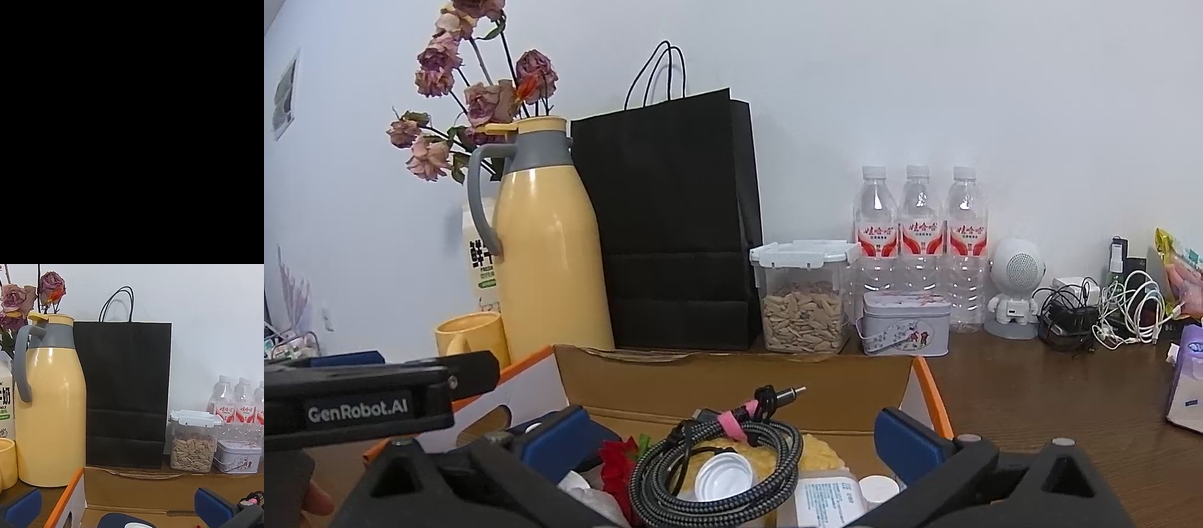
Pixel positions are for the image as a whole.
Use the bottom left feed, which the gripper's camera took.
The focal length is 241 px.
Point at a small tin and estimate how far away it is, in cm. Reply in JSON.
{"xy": [237, 457], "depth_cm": 51.0}
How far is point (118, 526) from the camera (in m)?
0.245
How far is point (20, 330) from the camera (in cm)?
33.2
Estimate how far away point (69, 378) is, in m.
0.405
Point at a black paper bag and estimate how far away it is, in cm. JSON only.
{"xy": [126, 396], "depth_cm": 52.4}
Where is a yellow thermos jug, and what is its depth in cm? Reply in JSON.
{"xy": [49, 408], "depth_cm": 39.4}
